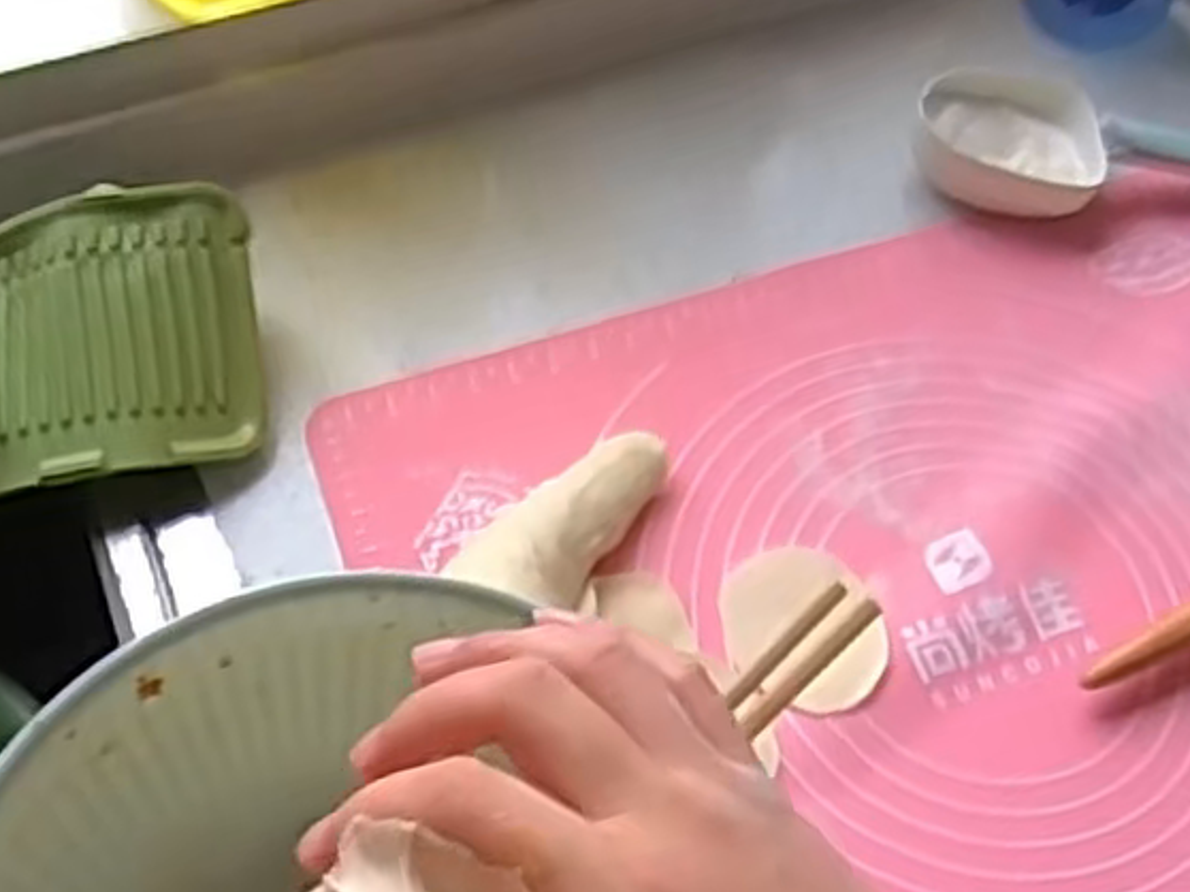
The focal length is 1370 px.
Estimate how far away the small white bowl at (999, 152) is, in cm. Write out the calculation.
Edges: (913, 145), (1105, 146)
Physical span ≈ 10.1 cm
Span in pixels = √((1105 − 913)² + (146 − 145)²) = 192 px
Depth = focal length × physical span / span in pixels = 1370 × 10.1 / 192 = 72.1 cm
